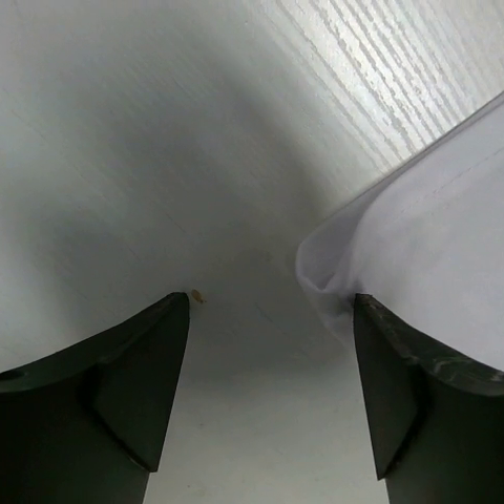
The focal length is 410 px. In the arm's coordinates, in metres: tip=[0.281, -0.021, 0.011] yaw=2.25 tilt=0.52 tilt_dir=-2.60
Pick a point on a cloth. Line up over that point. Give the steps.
Cloth: at (491, 242)
Where the gripper would land: (269, 300)
Gap right in the picture ~ 0.079 m
Gap up in the picture ~ 0.021 m
Picture right, in the arm's axes = (cos(yaw), sin(yaw)) = (cos(2.25), sin(2.25)) = (-0.628, 0.778)
Picture up, in the arm's axes = (-sin(yaw), cos(yaw)) = (-0.778, -0.628)
Move = gap right * picture right + gap up * picture up = 0.079 * (-0.628, 0.778) + 0.021 * (-0.778, -0.628) = (-0.066, 0.048) m
Goal = tip + move = (0.281, -0.021) + (-0.066, 0.048) = (0.215, 0.027) m
Distance to move = sqrt((-0.066)**2 + 0.048**2) = 0.082 m
Lined up already (within 0.02 m)? 0.082 >= 0.02, so no
